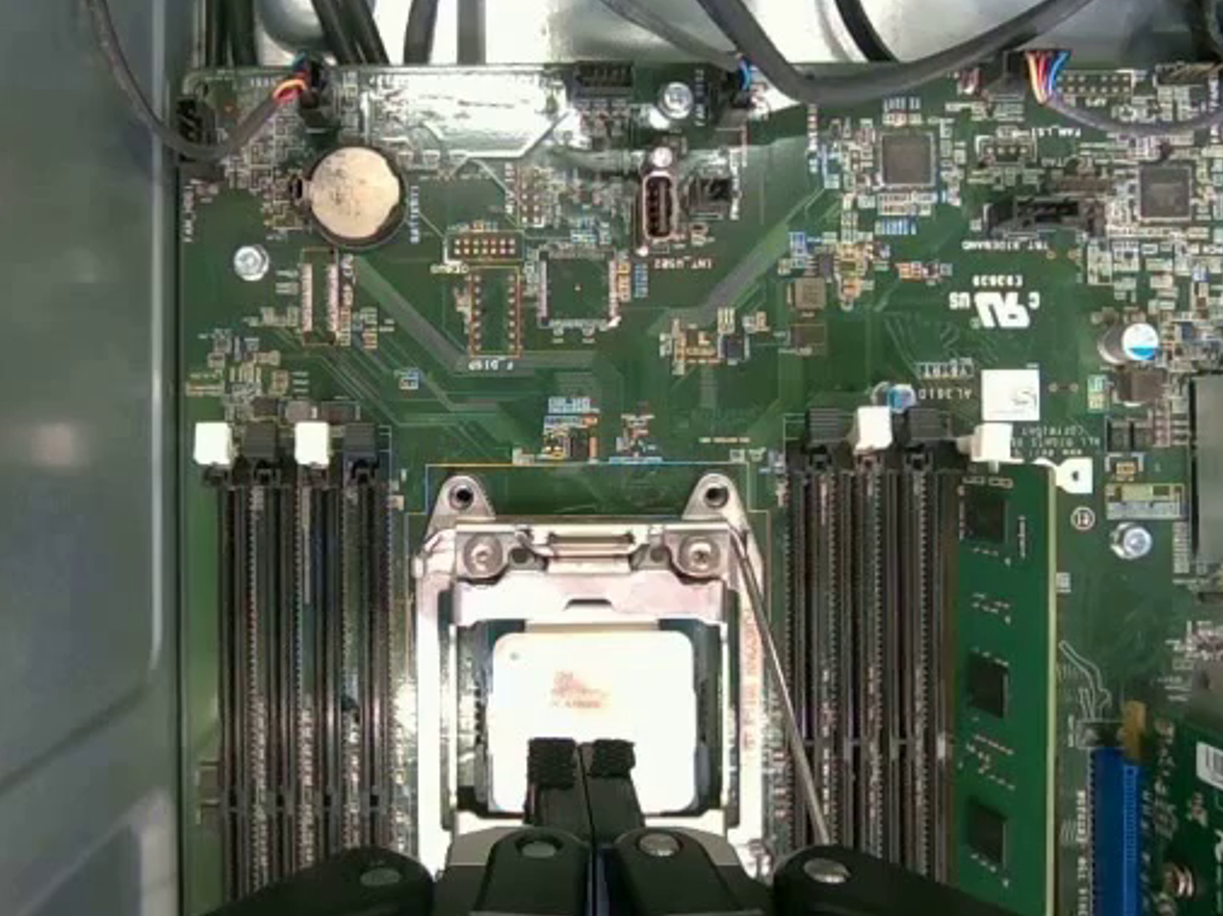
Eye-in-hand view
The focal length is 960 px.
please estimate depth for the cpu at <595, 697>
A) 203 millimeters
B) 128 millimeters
A) 203 millimeters

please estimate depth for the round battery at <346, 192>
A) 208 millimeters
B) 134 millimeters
A) 208 millimeters

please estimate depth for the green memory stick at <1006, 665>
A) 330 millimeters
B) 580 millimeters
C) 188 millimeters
C) 188 millimeters

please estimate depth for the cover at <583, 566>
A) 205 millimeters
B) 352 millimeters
A) 205 millimeters

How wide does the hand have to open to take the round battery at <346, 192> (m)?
0.020 meters.

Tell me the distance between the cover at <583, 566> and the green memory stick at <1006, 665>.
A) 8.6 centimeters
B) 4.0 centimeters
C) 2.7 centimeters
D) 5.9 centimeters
A) 8.6 centimeters

